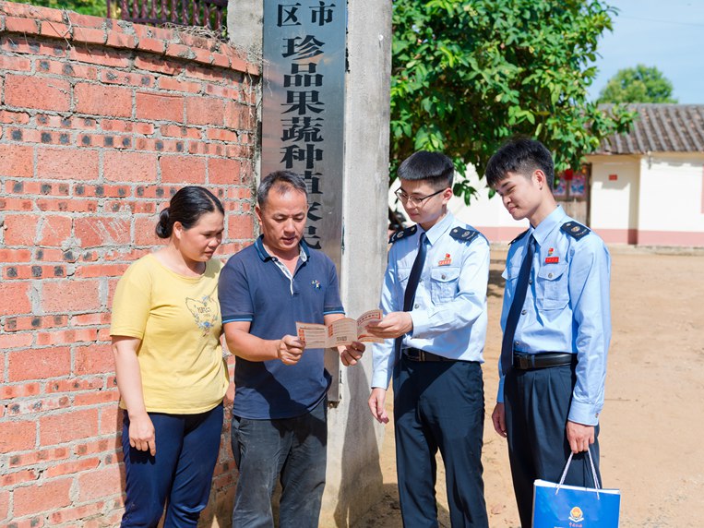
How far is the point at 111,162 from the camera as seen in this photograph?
3.41 m

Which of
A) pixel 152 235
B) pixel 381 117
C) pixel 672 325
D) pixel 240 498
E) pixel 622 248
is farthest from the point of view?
pixel 622 248

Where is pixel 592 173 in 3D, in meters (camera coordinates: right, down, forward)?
(7.63, -2.88, 22.13)

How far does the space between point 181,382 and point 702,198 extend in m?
21.7

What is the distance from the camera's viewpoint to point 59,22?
3221mm

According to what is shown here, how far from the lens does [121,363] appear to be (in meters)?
2.69

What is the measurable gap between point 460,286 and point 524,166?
586mm

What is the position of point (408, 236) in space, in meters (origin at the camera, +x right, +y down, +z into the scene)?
(0.27, -0.13, 3.34)

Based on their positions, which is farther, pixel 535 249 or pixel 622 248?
pixel 622 248

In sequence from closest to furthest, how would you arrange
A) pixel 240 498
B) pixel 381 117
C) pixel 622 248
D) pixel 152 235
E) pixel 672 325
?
pixel 240 498 < pixel 152 235 < pixel 381 117 < pixel 672 325 < pixel 622 248

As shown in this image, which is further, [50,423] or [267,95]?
[267,95]

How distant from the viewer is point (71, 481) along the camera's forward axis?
3.34 meters

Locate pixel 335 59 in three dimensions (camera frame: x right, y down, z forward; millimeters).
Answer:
(-89, -1101, 3792)

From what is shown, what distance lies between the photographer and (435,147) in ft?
26.8

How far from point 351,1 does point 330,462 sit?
8.38ft

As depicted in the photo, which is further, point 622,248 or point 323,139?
point 622,248

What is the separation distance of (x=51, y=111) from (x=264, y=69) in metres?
1.19

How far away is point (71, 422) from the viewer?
3.32 metres

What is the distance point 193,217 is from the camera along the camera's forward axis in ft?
9.11

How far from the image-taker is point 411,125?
853 centimetres

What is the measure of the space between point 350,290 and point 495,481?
1.94 meters

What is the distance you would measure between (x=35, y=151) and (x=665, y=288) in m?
12.5

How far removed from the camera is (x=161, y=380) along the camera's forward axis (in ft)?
9.14
